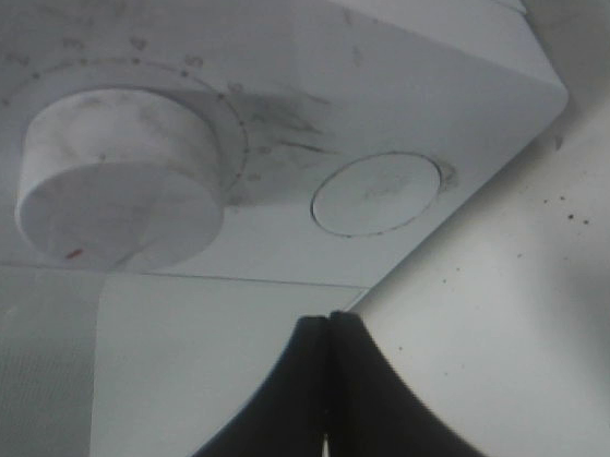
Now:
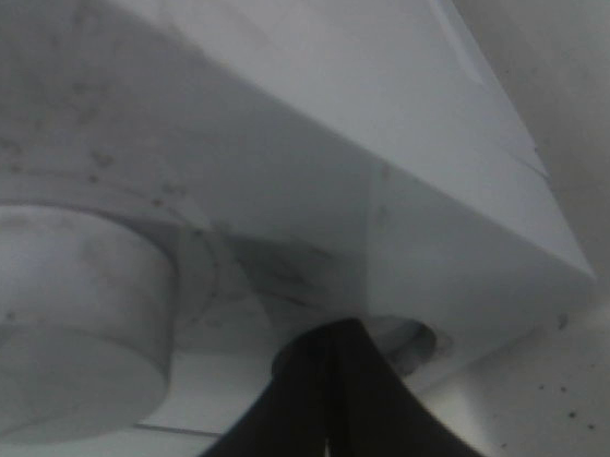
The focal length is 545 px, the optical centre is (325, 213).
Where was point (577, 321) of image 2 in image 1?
[570, 139]
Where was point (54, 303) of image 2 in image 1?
[129, 149]
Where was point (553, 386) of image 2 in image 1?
[555, 198]
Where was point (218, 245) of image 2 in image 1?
[238, 104]
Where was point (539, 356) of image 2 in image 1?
[542, 176]
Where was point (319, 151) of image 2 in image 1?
[292, 8]
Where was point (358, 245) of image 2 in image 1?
[346, 88]
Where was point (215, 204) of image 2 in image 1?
[227, 68]
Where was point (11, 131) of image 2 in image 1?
[74, 32]
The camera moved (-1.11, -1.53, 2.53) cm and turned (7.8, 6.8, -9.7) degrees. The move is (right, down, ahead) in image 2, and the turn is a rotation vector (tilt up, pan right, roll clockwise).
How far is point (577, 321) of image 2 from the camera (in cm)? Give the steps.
Same point in image 1: (570, 139)
Lens distortion: small
With the camera's turn undone = (570, 139) rotated by (-7.8, -6.8, 9.7) degrees = (498, 250)
Shift in x = 498 - 577 = -79 px
Pixels from centre = 498 - 325 = 173 px
Depth = (focal length · move right - pixels from centre · move ahead) / shift = (545 · (-1.11) - 173 · 2.53) / (-79) = (-604.95 - 437.69) / (-79) = -1042.64 / (-79) = 13.2 cm
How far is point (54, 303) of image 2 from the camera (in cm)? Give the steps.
Same point in image 1: (129, 149)
Lens distortion: small
With the camera's turn undone = (129, 149) rotated by (-7.8, -6.8, 9.7) degrees = (63, 183)
Shift in y = 183 - 303 = -120 px
Pixels from centre = 183 - 213 = -30 px
Depth = (focal length · move down - pixels from centre · move ahead) / shift = (545 · (-1.53) - (-30) · 2.53) / (-120) = (-833.85 - (-75.9)) / (-120) = -757.95 / (-120) = 6.3 cm
